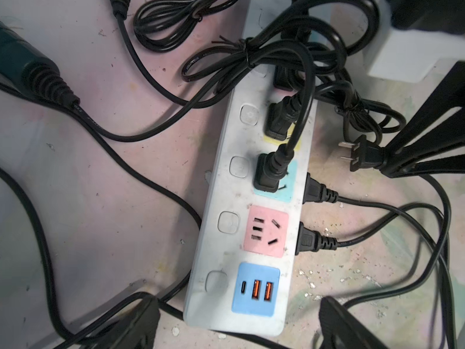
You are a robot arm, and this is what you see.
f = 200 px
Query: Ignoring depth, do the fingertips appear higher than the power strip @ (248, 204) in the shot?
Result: no
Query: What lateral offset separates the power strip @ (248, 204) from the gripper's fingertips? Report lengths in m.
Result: right by 0.007 metres
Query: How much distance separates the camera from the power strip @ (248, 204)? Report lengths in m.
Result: 0.151 metres
